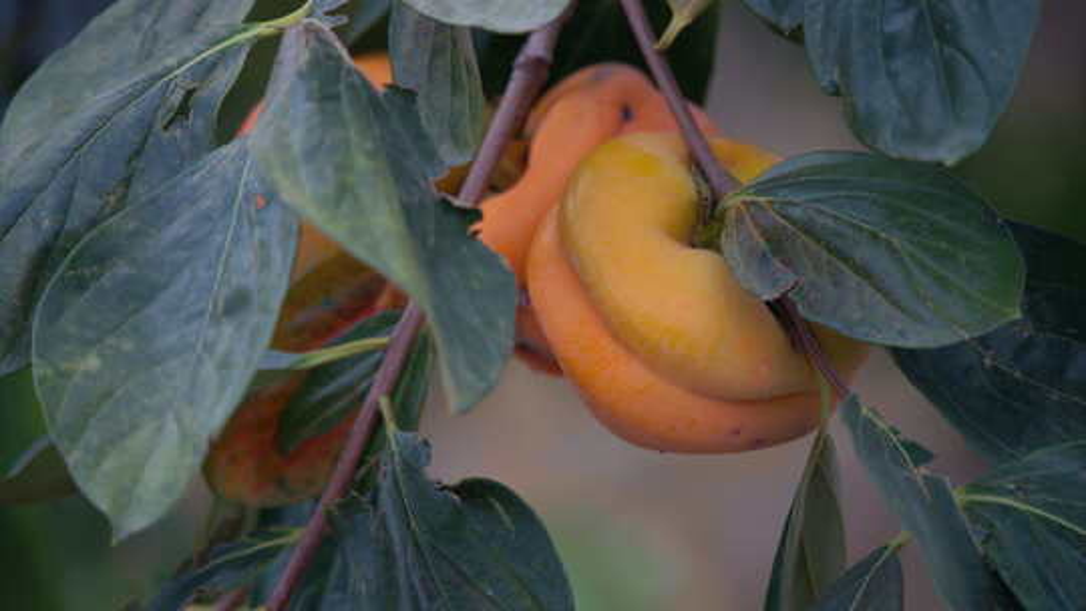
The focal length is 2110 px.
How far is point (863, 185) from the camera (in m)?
0.359
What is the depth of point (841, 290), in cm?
34.8
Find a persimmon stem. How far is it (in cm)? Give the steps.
Location: (813, 346)
Edge pixels: (781, 296), (845, 396)
Size in pixels = √((845 - 781)² + (396 - 296)²) = 119 px
Actual size ≈ 2.0 cm
Distance = focal length × actual size / size in pixels = 2110 × 2.0 / 119 = 35.5 cm
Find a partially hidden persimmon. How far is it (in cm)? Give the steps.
Location: (300, 328)
Edge pixels: (256, 505), (385, 55)
Size in pixels = √((385 - 256)² + (505 - 55)²) = 468 px
Actual size ≈ 9.8 cm
Distance = focal length × actual size / size in pixels = 2110 × 9.8 / 468 = 44.2 cm
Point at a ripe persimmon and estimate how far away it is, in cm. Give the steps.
Location: (668, 310)
Edge pixels: (576, 177), (757, 447)
Size in pixels = √((757 - 576)² + (447 - 177)²) = 325 px
Actual size ≈ 5.6 cm
Distance = focal length × actual size / size in pixels = 2110 × 5.6 / 325 = 36.4 cm
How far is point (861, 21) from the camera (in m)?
0.343
